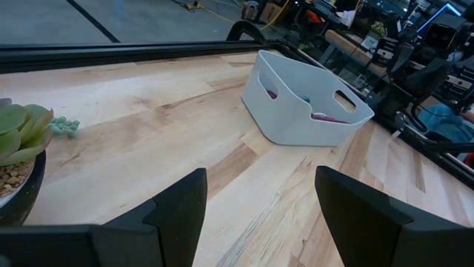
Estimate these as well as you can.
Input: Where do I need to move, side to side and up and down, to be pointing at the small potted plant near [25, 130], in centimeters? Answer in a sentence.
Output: In the plane normal to the approach direction, the tool must move to align with the small potted plant near [25, 130] by 13.0 centimeters left and 1.2 centimeters up.
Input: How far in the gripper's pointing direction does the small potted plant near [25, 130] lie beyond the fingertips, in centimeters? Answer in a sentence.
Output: Moving straight along its axis, the tool tip reaches the level of the small potted plant near [25, 130] after 2.9 centimeters.
